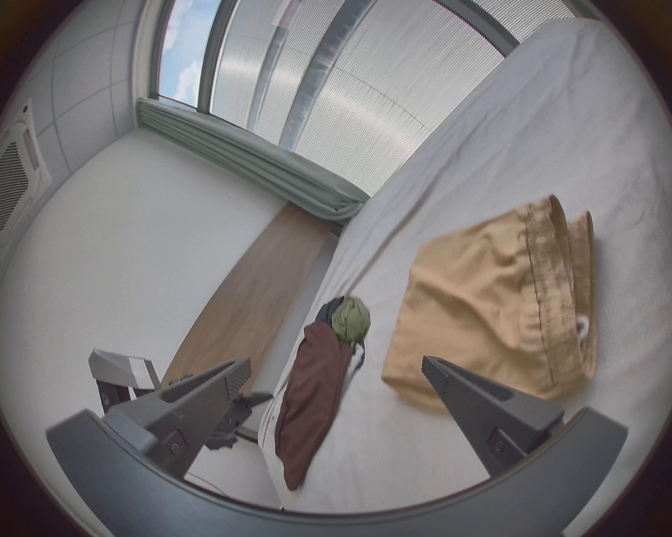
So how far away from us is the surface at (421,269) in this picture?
27cm.
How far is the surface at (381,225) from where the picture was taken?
68cm.
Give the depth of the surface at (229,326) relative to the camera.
80cm.
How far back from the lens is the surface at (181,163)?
110cm.
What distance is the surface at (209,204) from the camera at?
108cm.
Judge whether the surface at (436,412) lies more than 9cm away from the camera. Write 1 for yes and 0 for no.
1
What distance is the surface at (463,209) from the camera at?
29cm.
